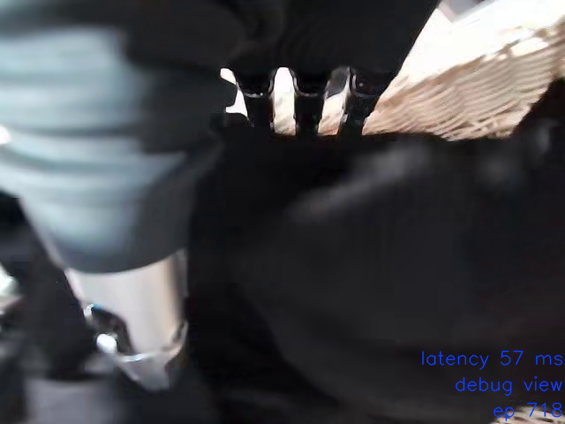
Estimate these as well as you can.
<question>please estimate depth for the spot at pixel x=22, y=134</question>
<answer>48 millimeters.</answer>
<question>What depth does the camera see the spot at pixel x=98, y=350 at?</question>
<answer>100 millimeters.</answer>
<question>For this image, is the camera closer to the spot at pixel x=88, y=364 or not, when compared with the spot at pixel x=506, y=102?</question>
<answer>Yes.</answer>
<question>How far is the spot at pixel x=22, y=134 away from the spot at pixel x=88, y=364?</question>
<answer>86 millimeters.</answer>
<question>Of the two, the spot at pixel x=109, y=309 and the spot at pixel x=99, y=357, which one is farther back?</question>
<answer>The spot at pixel x=99, y=357.</answer>
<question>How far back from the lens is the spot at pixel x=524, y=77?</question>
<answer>133 millimeters.</answer>
